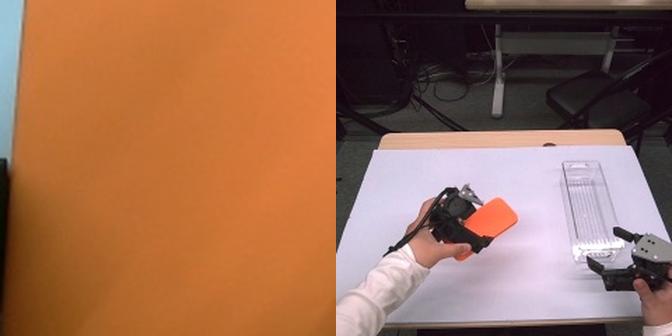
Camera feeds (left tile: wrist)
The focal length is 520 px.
Query: dist point <18, 164> to point <320, 243>?
Options: 8.0 centimeters | 5.6 centimeters
Result: 5.6 centimeters
Query: How far is the case @ <212, 119> from me, looking through this camera?
Options: 3.1 centimeters | 1.8 centimeters | 9.6 centimeters | 5.5 centimeters
Result: 9.6 centimeters
Query: At what distance from the camera does point <320, 243> appear?
Options: 13.5 centimeters | 9.1 centimeters
Result: 9.1 centimeters
Query: Please report the distance between the lens and point <90, 315>.
Options: 8.8 centimeters | 18.8 centimeters | 4.1 centimeters | 40.2 centimeters
Result: 8.8 centimeters
Query: Point <176, 330> from the case @ <212, 119>, distance?
Options: 2.1 centimeters | 3.8 centimeters
Result: 3.8 centimeters
Query: Let me check the distance from point <248, 107> to point <90, 315>.
Options: 2.2 centimeters | 4.7 centimeters | 1.5 centimeters | 3.2 centimeters
Result: 4.7 centimeters
Query: Guess how far point <18, 164> is from the lens.
Options: 9.5 centimeters | 15.7 centimeters | 26.1 centimeters
Result: 9.5 centimeters
